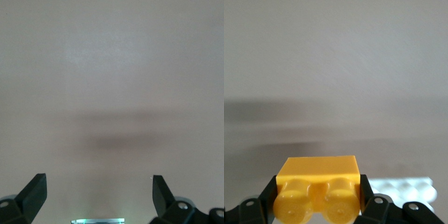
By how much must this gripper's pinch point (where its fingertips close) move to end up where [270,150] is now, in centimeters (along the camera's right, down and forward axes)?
(-7.8, -1.0, 8.7)

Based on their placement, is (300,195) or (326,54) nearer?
(300,195)

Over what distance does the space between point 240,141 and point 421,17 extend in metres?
0.309

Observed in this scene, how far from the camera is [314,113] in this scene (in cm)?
25.4

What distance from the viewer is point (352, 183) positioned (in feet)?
0.428

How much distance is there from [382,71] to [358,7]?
91 millimetres

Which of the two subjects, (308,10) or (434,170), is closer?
(308,10)

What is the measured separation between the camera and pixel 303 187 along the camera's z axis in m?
0.123

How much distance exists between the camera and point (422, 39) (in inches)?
10.46

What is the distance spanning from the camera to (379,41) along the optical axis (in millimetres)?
255

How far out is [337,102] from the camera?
25.7 cm

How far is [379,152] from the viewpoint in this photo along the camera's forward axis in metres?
0.280

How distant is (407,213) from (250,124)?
0.213m

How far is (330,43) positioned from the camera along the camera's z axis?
244 millimetres

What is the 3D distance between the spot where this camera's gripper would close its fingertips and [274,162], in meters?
0.116

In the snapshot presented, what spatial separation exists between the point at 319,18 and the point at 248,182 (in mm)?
245

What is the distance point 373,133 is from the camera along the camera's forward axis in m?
0.274

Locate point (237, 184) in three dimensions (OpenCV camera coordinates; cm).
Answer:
(-13.9, 10.2, 24.9)

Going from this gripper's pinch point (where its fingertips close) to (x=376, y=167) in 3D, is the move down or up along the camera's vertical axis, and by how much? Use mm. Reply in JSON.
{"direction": "down", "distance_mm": 23}

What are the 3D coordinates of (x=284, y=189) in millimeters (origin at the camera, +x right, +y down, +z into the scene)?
(-35, 53, 121)

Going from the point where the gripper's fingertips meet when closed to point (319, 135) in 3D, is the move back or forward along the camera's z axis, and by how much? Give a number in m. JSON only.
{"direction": "forward", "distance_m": 0.096}

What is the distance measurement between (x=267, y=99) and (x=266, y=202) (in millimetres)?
151

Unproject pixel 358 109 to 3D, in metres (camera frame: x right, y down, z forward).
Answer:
(0.032, -0.003, 0.264)

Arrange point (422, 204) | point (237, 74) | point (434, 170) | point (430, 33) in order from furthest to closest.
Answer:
point (434, 170), point (430, 33), point (237, 74), point (422, 204)

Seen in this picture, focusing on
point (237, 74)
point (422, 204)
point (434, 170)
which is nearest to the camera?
point (422, 204)

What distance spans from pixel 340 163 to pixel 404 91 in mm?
173

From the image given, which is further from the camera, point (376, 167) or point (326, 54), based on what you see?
point (376, 167)
